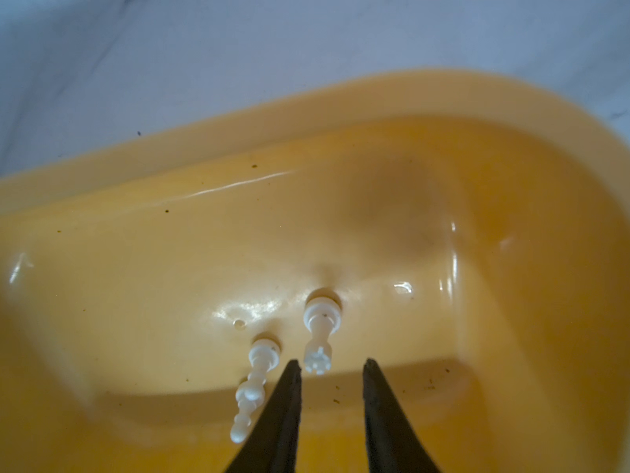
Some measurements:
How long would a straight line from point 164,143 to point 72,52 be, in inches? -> My estimate is 1.7 inches.
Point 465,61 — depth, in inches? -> I'd estimate 3.4 inches.
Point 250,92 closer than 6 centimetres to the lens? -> no
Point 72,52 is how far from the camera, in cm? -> Maybe 10.1 centimetres.
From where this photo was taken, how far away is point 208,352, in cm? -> Approximately 15.2 centimetres.
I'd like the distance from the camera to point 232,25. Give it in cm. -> Point 232,25 sits about 9.1 centimetres away.
